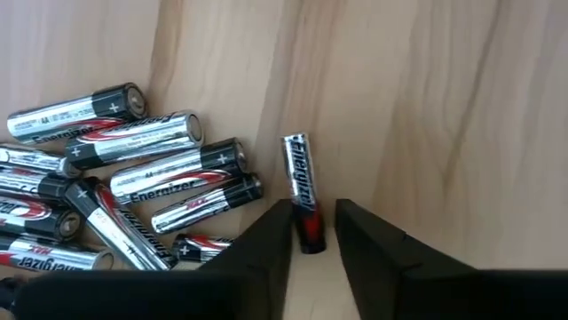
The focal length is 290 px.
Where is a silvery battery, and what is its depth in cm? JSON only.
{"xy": [109, 146], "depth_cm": 10.1}
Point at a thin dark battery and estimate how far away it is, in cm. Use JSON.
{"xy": [240, 191], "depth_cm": 9.8}
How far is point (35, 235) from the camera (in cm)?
10.9
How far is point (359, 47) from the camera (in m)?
0.097
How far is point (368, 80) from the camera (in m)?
0.098
